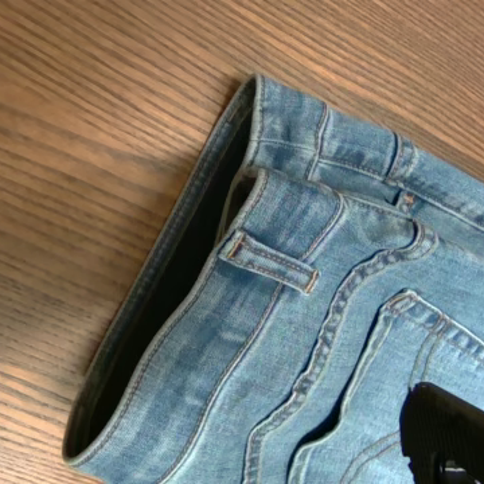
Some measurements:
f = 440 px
18 cm forward along the gripper axis — would that still leave it short of the denim at pixel column 473, row 321? Reply YES or NO. NO
From the wrist camera view, is the denim at pixel column 473, row 321 on the gripper's left side? Reply YES or NO. NO
